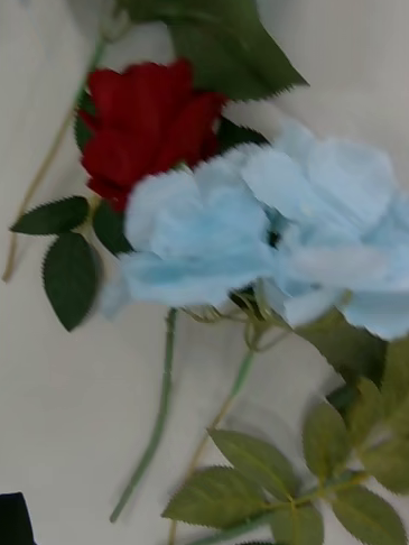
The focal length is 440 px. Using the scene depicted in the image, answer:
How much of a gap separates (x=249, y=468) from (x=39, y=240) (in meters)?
0.23

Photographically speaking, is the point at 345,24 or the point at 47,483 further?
the point at 47,483

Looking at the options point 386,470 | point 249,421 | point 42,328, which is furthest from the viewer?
point 42,328

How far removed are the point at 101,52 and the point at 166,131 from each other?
0.12m

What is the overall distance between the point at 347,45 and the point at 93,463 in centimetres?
32.8

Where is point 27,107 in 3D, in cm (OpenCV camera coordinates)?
(-13.3, -12.5, 33.8)

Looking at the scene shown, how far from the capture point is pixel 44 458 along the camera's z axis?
0.36 meters

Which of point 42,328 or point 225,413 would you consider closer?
point 225,413

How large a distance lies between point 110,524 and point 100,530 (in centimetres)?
1.3

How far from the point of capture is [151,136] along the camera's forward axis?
219 millimetres

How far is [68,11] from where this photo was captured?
0.31m

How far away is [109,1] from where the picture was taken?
29.9 cm

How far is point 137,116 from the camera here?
0.712 feet

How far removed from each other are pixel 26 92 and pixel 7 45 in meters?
0.04

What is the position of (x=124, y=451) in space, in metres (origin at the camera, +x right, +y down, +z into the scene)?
(-0.058, 0.132, 0.320)

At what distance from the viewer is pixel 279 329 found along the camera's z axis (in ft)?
0.86

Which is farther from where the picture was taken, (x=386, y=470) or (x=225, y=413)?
(x=225, y=413)

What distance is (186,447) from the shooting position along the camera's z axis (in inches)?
11.63

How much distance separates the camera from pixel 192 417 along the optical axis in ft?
0.96

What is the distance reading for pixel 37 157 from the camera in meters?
0.34

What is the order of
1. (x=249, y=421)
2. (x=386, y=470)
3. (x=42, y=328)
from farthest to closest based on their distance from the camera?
(x=42, y=328) > (x=249, y=421) > (x=386, y=470)

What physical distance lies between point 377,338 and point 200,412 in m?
0.12

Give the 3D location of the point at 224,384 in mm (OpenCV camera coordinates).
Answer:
(13, 71, 280)
